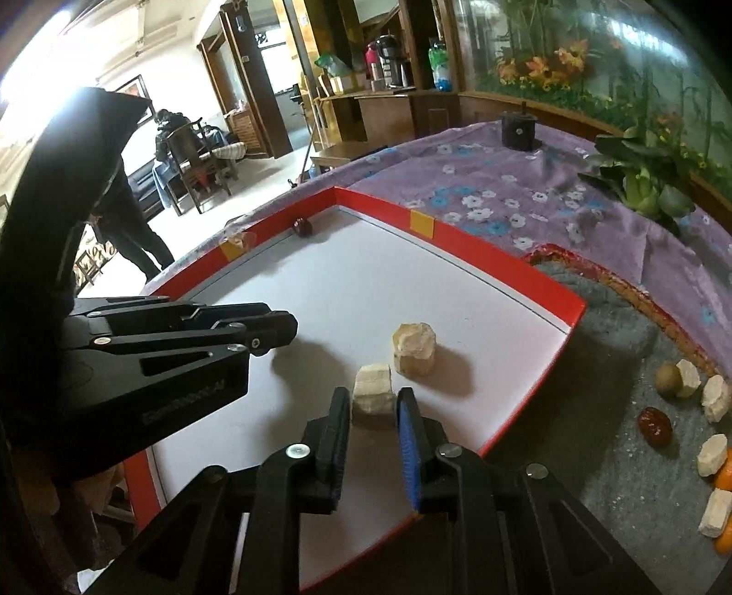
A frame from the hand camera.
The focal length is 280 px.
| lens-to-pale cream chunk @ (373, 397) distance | 4.4 inches |
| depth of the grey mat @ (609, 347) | 5.1 inches |
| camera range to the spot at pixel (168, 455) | 4.9 inches |
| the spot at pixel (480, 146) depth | 15.4 inches |
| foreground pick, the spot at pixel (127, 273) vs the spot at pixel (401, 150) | The spot at pixel (401, 150) |
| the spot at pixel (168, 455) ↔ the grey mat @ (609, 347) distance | 11.3 inches |
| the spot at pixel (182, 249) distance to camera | 82.5 inches |
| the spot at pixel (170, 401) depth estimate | 2.3 inches |
